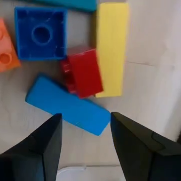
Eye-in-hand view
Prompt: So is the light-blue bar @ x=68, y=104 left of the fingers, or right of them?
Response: left

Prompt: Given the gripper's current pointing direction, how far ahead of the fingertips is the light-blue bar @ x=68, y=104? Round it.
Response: 1 in

